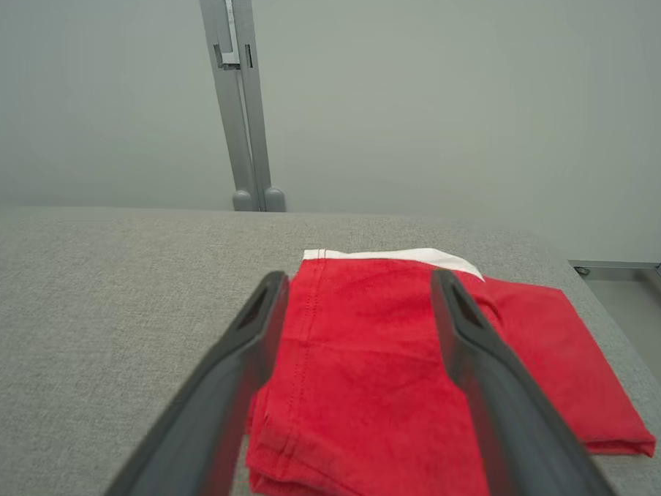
Prompt: How much distance separates the camera from the pale wall located at [60, 84]? Reply in plain English.
Response: Roughly 60.8 cm from the viewpoint.

Prompt: How much distance separates the camera from the grey metal post located at [240, 99]? Reply in plain English.
Response: Roughly 62.5 cm from the viewpoint.

Prompt: How much distance separates the camera from the point at [600, 216]? Reply in plain English.
Response: Roughly 75.4 cm from the viewpoint.

Prompt: How much distance separates the camera from the point at [391, 159]? Reply in plain English.
Response: Roughly 68.6 cm from the viewpoint.

Prompt: How much distance separates the camera from the point at [629, 44]? Reply in plain English.
Response: Roughly 53.4 cm from the viewpoint.

